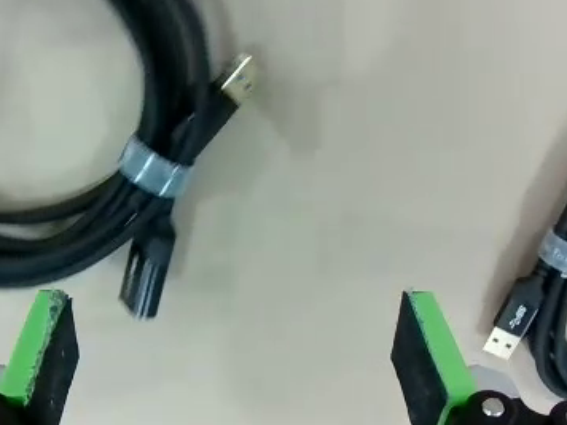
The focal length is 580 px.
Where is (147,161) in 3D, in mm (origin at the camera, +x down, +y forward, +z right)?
(-15, 169, -41)

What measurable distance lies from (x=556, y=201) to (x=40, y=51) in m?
0.193

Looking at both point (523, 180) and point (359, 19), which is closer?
point (359, 19)

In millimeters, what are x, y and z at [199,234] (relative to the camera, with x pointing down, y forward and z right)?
(8, 199, -29)

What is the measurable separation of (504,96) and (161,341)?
155 millimetres

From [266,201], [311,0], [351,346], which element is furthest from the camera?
[351,346]

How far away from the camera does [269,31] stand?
174 millimetres

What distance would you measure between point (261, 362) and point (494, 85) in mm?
135

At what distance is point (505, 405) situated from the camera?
10.0 centimetres

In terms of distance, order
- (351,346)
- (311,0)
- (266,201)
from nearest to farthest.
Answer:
(311,0)
(266,201)
(351,346)

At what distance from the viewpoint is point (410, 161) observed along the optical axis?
0.193 metres

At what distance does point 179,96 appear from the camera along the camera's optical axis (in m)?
0.168

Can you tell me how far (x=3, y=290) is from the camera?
204mm

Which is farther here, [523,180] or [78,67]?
[523,180]

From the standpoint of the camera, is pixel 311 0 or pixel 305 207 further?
pixel 305 207

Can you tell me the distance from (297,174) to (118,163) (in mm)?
60

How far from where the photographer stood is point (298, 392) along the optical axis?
0.229 m

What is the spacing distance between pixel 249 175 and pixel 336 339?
2.96 inches

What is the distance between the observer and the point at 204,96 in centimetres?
16.9

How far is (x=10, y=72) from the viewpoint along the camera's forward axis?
0.173m

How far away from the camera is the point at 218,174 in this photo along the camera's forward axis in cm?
19.1

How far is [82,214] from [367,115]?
0.104 m

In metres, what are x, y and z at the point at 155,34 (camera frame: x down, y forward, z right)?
(-0.052, 0.158, -0.037)
